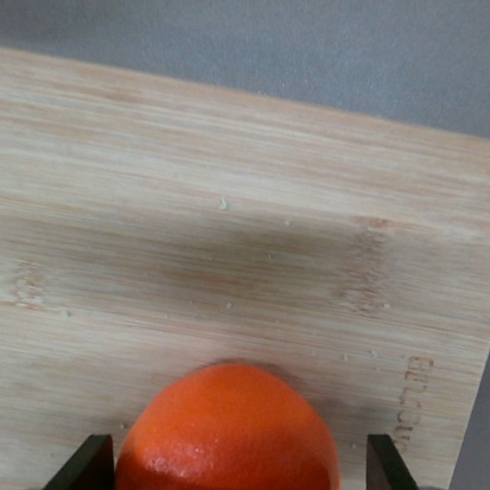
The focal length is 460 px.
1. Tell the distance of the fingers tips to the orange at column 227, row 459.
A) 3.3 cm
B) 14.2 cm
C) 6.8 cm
A
